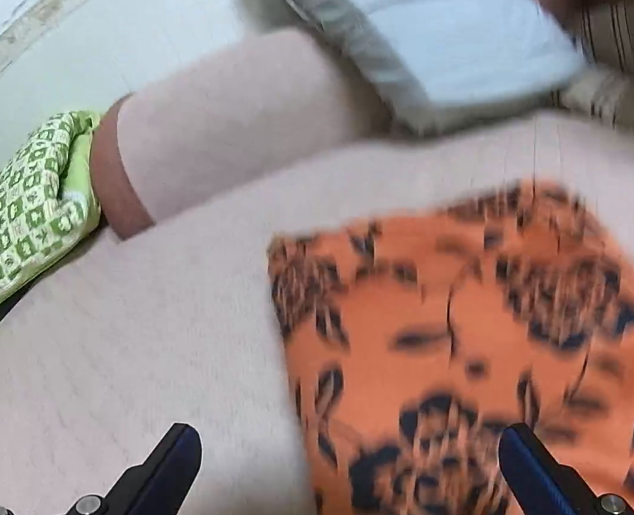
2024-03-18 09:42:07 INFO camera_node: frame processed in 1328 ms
Compute the depth of the point seen at (120, 365) in camera coordinates. Reply in plain English. Answer: 31.5 centimeters or so.
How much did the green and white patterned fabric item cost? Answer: Can't tell from the photo.
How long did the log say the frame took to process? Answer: The log says the frame took 1328 ms to process.
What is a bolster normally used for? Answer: It is normally used to support the body or add comfort while sitting or lying down.
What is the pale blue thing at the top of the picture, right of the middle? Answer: It looks like a pillow.
